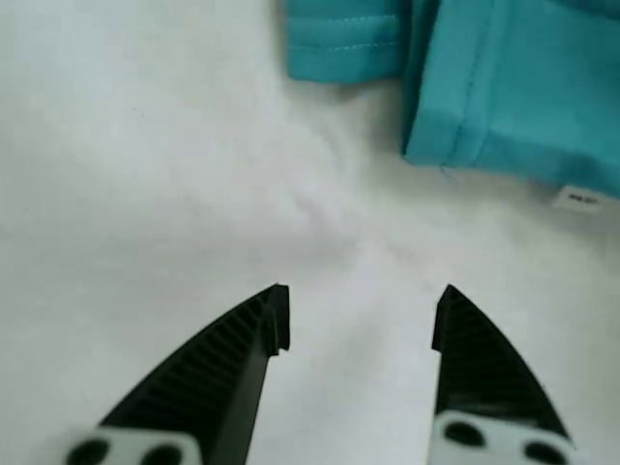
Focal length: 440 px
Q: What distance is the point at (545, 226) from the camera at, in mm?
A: It's about 156 mm away.
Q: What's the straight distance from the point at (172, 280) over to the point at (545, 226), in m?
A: My estimate is 0.137 m.
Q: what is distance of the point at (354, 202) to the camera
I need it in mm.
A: Estimated at 157 mm.
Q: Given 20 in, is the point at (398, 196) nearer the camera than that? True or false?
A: true
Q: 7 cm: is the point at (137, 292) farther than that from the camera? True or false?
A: true
